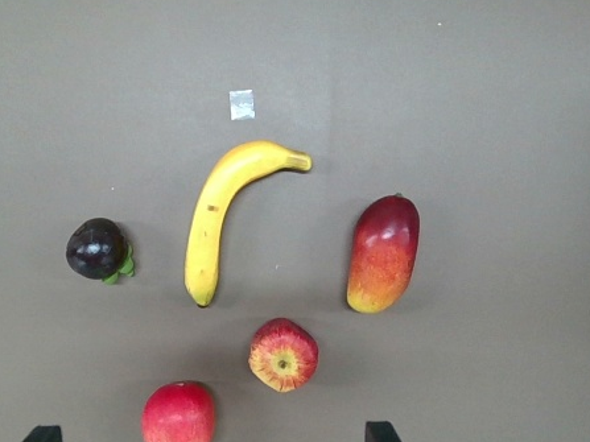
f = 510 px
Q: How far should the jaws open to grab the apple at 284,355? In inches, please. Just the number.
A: 2.7
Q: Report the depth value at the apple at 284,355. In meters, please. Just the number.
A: 0.494
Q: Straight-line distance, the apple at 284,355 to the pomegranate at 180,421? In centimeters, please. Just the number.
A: 12.3
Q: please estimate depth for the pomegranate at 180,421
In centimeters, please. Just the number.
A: 50.5
